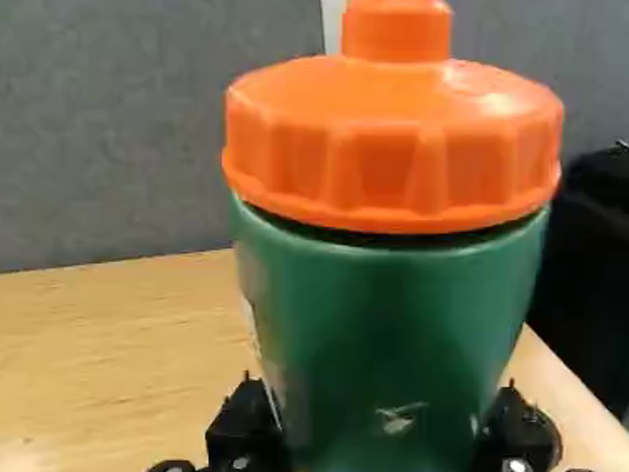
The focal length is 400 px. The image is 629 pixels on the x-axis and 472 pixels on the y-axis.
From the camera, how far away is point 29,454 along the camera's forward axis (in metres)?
0.38

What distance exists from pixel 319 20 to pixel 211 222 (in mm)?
376

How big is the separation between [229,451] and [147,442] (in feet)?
1.02

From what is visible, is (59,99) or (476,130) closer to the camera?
(476,130)

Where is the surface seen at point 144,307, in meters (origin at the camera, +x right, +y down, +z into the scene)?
(-0.236, 0.104, 0.593)

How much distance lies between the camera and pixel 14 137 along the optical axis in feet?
2.22

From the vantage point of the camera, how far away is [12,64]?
2.106 ft

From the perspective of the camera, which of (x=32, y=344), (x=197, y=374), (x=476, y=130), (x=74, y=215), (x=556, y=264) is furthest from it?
(x=74, y=215)

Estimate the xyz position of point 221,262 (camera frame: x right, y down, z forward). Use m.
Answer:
(-0.154, 0.049, 0.708)

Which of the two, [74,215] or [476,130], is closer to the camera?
[476,130]

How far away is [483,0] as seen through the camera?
67.2 centimetres

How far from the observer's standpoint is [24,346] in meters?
0.53

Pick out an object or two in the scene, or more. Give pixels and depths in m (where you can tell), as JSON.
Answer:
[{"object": "table", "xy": [30, 432], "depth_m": 0.400}, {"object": "green bottle", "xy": [387, 364]}, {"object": "partition", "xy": [80, 99], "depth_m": 0.670}]

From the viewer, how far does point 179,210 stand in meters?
0.76

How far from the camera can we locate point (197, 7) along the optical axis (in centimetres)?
64.2

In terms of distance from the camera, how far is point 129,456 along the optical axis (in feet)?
1.18

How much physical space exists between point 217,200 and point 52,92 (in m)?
0.26

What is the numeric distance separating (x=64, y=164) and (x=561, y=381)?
766 mm
